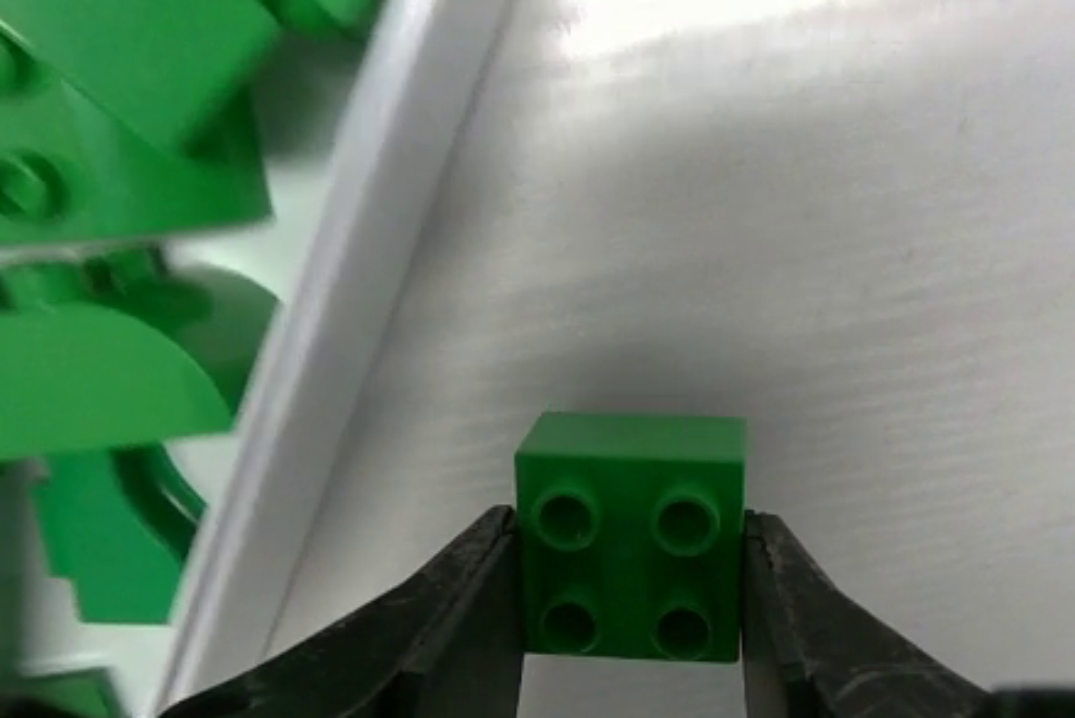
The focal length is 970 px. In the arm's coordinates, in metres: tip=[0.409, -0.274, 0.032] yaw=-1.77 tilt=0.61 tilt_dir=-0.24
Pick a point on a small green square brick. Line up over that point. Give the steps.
Small green square brick: at (630, 501)
Where the gripper would land: (635, 534)
Error right in the picture ≈ 0.000 m
Error up in the picture ≈ 0.012 m
Picture right, in the arm's axes = (cos(yaw), sin(yaw)) = (cos(-1.77), sin(-1.77)) = (-0.198, -0.980)
Picture up, in the arm's axes = (-sin(yaw), cos(yaw)) = (0.980, -0.198)
Move = error right × picture right + error up × picture up = 0.000 × (-0.198, -0.980) + 0.012 × (0.980, -0.198) = (0.012, -0.002) m
New position = tip + move = (0.409, -0.274) + (0.012, -0.002) = (0.421, -0.276) m
Length of the move = √(0.012² + (-0.002)²) = 0.012 m
Lined up to begin with (within 0.02 m)? 0.012 < 0.02, so yes
